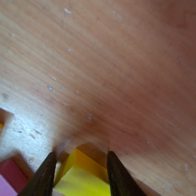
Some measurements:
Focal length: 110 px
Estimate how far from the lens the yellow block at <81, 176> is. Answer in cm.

Around 8.4 cm.

